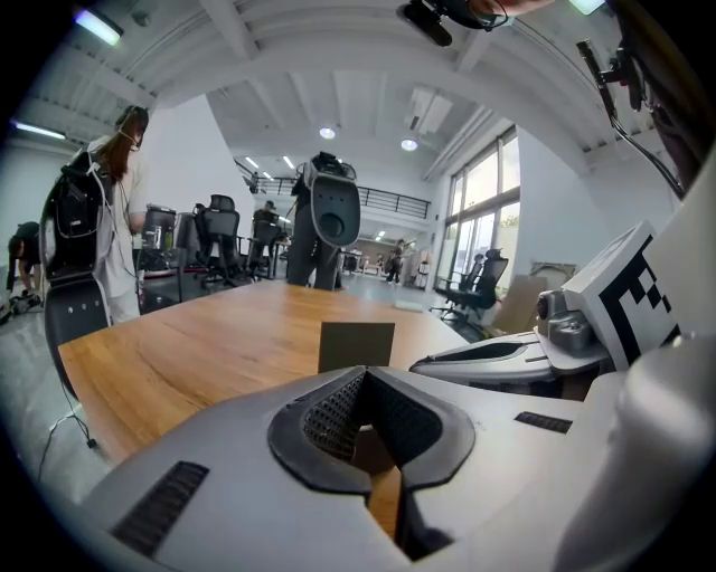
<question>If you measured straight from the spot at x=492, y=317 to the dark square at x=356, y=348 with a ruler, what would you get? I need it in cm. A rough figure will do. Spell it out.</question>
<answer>two hundred eighty-one centimetres</answer>
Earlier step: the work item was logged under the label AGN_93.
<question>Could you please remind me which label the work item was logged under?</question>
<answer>AGN_93</answer>
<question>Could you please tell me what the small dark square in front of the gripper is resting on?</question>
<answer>The wooden table</answer>
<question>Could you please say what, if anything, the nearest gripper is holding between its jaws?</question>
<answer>The nearest gripper does not appear to be holding anything between its jaws.</answer>
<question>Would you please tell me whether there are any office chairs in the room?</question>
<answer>Yes, there are.</answer>
